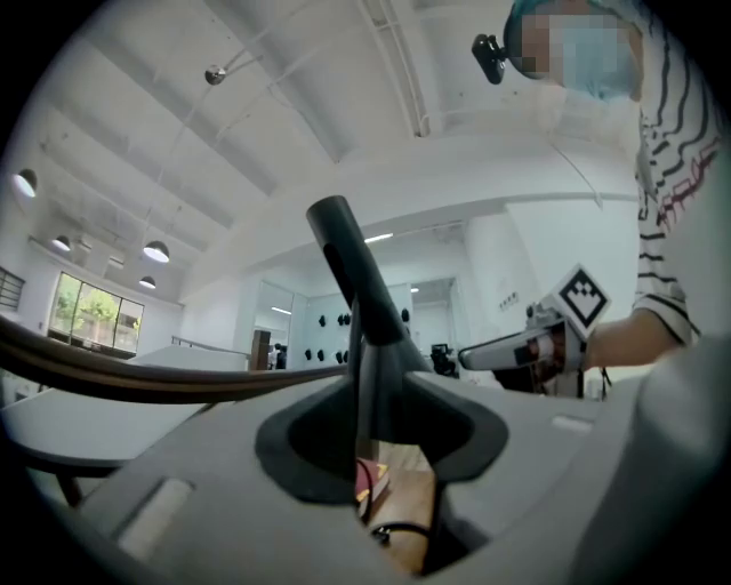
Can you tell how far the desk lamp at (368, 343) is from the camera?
0.163 m
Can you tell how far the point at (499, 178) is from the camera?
1.199 m
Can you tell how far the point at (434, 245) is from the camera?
3.529 m
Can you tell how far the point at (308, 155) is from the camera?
2.184 m
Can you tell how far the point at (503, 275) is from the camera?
1.577 m
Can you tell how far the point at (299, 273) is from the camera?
4.034 m
